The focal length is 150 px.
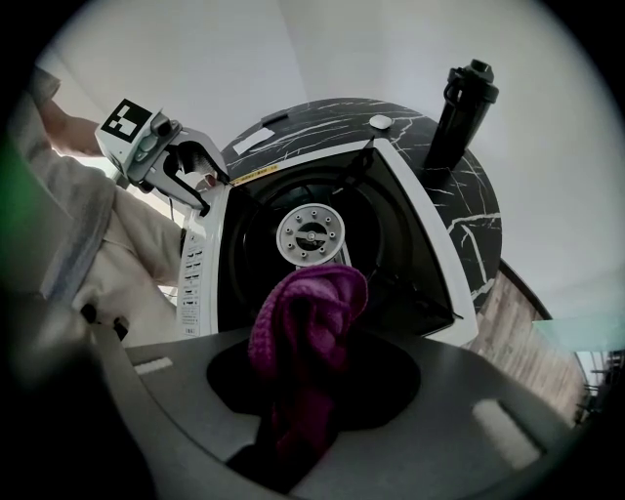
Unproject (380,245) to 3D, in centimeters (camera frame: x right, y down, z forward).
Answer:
(5.3, -0.3, 11.3)

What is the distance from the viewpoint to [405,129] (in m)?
0.281

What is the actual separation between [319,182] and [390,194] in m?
0.073

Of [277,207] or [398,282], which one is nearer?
[398,282]

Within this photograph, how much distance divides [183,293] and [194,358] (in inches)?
5.58

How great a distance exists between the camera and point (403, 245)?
4.37 inches

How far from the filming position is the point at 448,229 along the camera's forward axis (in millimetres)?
185

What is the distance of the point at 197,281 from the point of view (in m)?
0.139

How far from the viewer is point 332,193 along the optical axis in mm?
145

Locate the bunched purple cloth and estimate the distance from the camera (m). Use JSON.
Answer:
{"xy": [308, 312], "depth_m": 0.079}

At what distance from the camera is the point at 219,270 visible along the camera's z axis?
0.140 m

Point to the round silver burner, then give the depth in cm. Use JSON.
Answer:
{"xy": [312, 234], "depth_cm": 14.1}

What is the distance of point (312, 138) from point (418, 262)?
0.375 metres

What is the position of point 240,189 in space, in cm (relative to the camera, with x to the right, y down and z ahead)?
(-10.1, -8.1, 18.2)

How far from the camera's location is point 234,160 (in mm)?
363

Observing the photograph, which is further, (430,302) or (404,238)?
(404,238)

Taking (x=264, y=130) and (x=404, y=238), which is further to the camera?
(x=264, y=130)

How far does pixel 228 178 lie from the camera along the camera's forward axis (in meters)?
0.185

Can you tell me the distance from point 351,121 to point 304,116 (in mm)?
165
